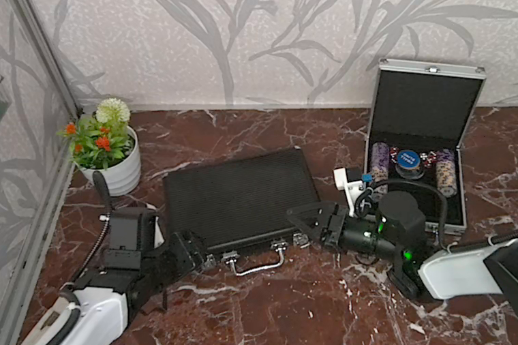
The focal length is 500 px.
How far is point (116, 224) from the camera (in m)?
0.688
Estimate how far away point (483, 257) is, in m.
0.590
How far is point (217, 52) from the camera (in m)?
1.147
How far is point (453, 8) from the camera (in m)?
1.066
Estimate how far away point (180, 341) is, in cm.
87.2
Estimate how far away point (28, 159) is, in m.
1.089
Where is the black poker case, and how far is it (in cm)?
(250, 202), 100.1 cm
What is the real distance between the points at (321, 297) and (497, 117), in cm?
64.1
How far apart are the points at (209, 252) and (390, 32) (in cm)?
61.7
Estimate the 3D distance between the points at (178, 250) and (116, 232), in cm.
13.5
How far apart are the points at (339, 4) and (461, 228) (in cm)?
52.2
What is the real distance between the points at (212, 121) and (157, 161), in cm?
16.7
